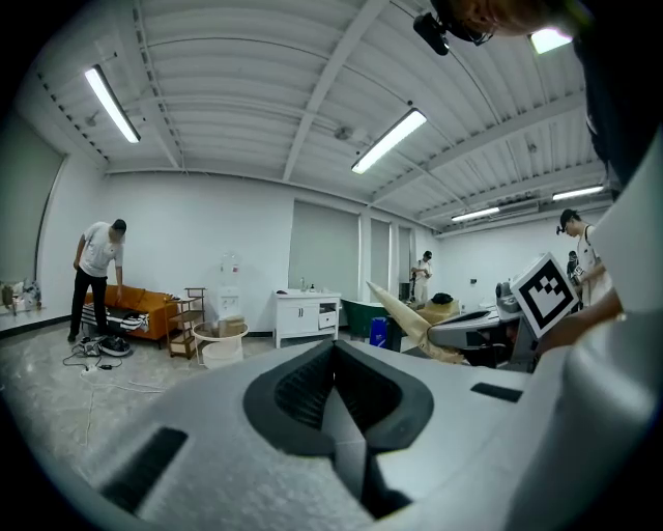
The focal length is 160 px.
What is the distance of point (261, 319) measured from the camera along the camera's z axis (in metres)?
2.553

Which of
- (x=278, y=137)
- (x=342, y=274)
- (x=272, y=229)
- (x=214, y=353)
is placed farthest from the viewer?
(x=342, y=274)

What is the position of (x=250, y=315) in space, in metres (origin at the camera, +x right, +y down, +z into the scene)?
(-1.433, 0.905, 2.474)

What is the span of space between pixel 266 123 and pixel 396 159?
6.702ft

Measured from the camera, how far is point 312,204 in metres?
3.189

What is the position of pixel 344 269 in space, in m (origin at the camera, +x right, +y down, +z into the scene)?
(0.268, 0.112, 3.428)

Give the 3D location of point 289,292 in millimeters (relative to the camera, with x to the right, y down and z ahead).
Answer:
(-713, 484, 2532)

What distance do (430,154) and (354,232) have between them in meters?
2.214

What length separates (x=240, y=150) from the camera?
201.5cm

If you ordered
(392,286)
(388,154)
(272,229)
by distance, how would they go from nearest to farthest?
1. (388,154)
2. (272,229)
3. (392,286)

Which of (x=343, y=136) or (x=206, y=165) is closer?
(x=343, y=136)

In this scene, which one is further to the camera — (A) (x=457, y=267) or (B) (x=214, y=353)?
(A) (x=457, y=267)

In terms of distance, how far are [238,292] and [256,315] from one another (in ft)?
2.179

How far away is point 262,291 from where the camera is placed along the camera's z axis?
260.2 centimetres

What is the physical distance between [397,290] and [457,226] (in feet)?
10.486

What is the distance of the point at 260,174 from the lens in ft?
8.160

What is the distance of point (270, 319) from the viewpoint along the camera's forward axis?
2.621m

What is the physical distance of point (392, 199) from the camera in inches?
142.69

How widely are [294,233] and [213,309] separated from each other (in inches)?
79.28

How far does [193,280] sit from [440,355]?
3.151m

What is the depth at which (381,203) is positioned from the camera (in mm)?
3660

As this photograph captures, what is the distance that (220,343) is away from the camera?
152.5 centimetres
